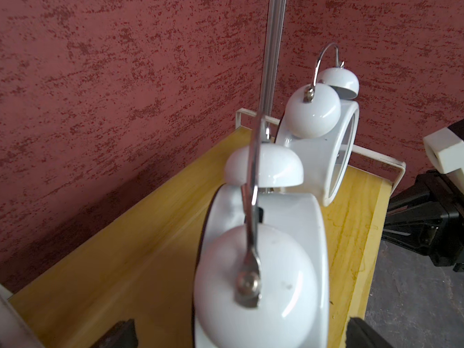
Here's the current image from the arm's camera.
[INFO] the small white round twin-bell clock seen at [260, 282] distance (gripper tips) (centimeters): 3.7
